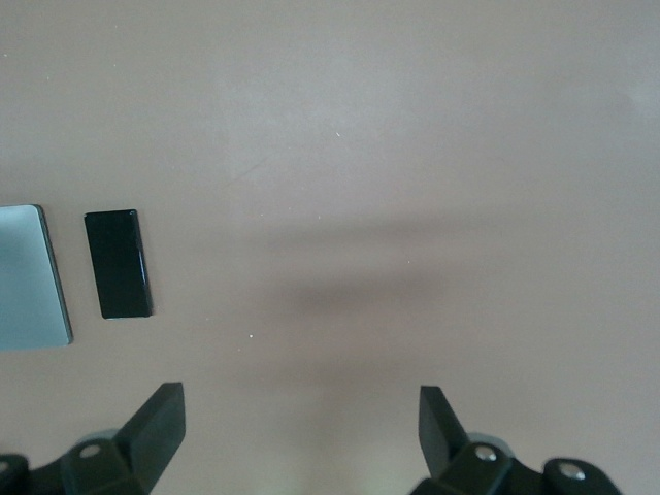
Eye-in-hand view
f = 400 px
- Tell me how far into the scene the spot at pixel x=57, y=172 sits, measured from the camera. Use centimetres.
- Roughly 54.4cm.
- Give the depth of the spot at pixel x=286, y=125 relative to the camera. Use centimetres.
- Somewhere near 53.1cm.
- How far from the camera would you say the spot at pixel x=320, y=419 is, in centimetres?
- Roughly 62.2cm from the viewpoint.
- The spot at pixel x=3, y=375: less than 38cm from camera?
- Nope.
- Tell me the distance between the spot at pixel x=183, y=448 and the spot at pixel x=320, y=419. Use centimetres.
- ~22.6cm
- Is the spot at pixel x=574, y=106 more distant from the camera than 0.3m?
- Yep.
